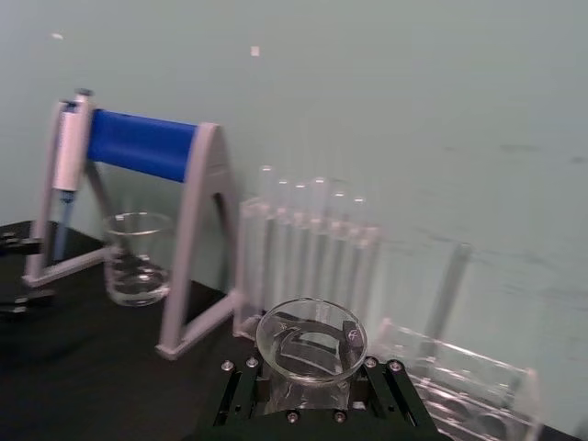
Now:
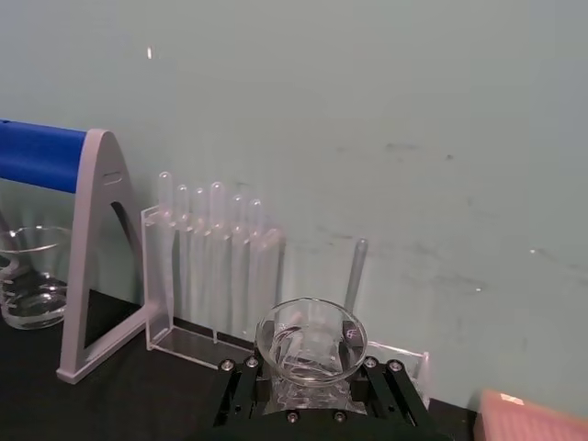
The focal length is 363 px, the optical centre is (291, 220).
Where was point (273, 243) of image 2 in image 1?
[371, 242]
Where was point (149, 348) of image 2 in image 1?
[235, 335]
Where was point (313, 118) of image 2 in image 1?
[421, 116]
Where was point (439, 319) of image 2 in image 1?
[547, 334]
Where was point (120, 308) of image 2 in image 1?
[207, 294]
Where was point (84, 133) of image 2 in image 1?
[194, 127]
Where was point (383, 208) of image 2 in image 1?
[491, 212]
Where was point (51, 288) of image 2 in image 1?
[147, 270]
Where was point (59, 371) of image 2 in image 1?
[158, 347]
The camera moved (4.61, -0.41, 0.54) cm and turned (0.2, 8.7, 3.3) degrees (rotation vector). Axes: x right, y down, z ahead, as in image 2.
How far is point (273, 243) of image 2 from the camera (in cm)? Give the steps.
Match in image 1: (371, 242)
Lens distortion: small
Corrected for the turn = (371, 242) rotated by (-0.2, -8.7, -3.3) degrees = (316, 240)
Parallax in x = 316 - 273 = 43 px
Pixels from centre = 316 - 291 = 25 px
Depth = (focal length × move right - pixels from centre × move ahead) / parallax = (363 × 4.61 - 25 × 0.54) / 43 = (1673.43 - 13.5) / 43 = 1659.93 / 43 = 38.6 cm
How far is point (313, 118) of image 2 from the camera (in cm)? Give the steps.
Match in image 1: (421, 116)
Lens distortion: small
Corrected for the turn = (421, 116) rotated by (-0.2, -8.7, -3.3) degrees = (356, 116)
Parallax in x = 356 - 313 = 43 px
Pixels from centre = 356 - 291 = 65 px
Depth = (focal length × move right - pixels from centre × move ahead) / parallax = (363 × 4.61 - 65 × 0.54) / 43 = (1673.43 - 35.1) / 43 = 1638.33 / 43 = 38.1 cm
